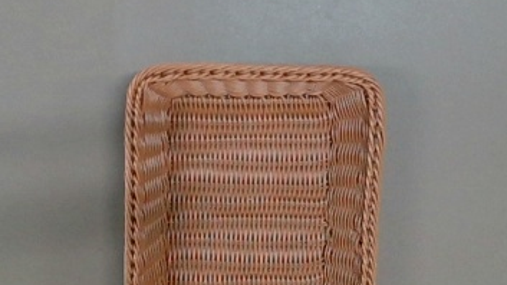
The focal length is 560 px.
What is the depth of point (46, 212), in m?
0.583
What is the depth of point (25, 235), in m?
0.585
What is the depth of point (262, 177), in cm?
57.7
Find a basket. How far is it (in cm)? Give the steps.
Position in the image: (254, 160)
Edges: (127, 235), (376, 237)
Apparent span = √((376 - 127)² + (237 - 235)²) = 249 px
Physical span ≈ 23.6 cm
Depth = focal length × physical span / apparent span = 560 × 23.6 / 249 = 53.1 cm
